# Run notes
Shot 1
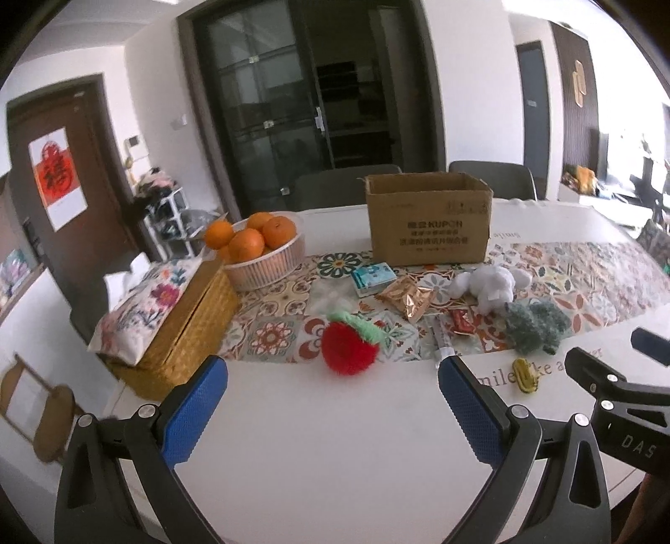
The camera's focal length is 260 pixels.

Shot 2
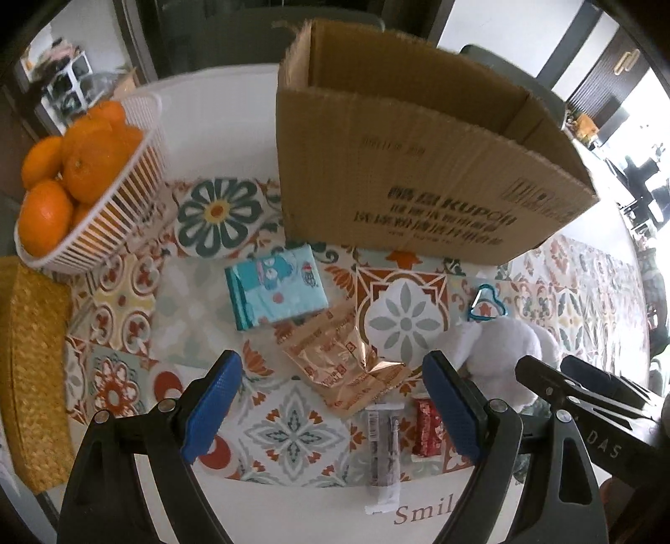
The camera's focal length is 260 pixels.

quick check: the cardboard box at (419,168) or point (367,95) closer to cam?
cardboard box at (419,168)
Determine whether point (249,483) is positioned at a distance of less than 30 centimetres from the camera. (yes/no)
yes
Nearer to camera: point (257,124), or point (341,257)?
point (341,257)
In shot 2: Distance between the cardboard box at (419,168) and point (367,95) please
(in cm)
14.9
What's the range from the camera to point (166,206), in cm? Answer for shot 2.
23.0
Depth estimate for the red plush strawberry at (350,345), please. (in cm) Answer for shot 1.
30.6
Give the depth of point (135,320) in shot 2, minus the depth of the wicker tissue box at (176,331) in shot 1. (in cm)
-12.3
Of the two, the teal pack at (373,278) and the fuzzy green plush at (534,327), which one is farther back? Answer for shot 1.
teal pack
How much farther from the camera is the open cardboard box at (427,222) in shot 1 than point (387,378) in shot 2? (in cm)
24.5
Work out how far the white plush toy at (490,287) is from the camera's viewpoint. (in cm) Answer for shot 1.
34.1
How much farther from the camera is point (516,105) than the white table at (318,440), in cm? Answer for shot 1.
75.6
